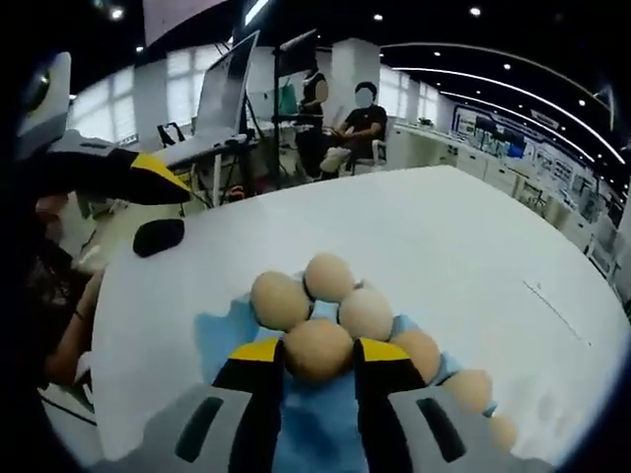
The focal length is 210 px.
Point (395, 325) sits 14 centimetres from the camera.
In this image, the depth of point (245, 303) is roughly 16 centimetres.
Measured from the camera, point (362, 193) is 42 centimetres away.
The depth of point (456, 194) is 48 centimetres.
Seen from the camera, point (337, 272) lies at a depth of 17 centimetres.
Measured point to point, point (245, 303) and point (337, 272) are 8 centimetres apart.
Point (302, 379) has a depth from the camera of 9 centimetres.
